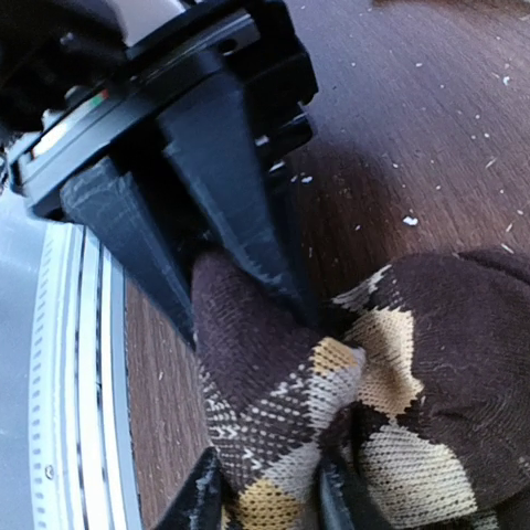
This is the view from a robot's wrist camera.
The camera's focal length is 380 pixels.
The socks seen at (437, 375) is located 5.0 centimetres from the end effector's fingertips.
